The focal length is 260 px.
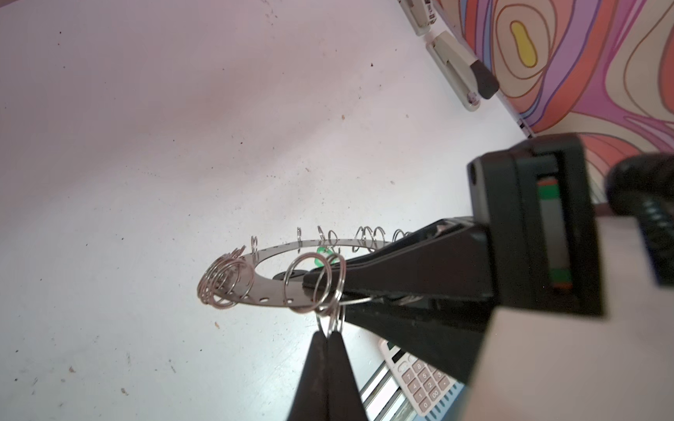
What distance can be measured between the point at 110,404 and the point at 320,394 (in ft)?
1.340

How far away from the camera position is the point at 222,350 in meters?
0.358

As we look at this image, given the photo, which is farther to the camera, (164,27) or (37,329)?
(164,27)

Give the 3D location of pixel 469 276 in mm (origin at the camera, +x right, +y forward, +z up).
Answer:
(42, 87, -20)

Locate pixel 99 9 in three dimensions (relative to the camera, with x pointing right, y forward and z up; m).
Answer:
(-0.344, 0.353, 0.272)

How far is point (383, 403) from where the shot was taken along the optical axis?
1.356 ft

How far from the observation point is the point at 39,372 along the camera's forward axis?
0.297 m

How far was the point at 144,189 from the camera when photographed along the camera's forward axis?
1.141ft

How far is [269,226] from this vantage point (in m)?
0.393

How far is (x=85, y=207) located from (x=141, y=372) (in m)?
0.211

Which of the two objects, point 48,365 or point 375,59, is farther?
point 375,59

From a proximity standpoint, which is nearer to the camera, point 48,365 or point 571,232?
point 571,232

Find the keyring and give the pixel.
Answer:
[268,292]

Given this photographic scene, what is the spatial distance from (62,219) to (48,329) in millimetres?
123

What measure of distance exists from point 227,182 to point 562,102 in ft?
2.199

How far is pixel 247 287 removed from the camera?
0.122 metres

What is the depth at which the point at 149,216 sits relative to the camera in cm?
34.7

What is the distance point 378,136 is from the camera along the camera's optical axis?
46.4 cm
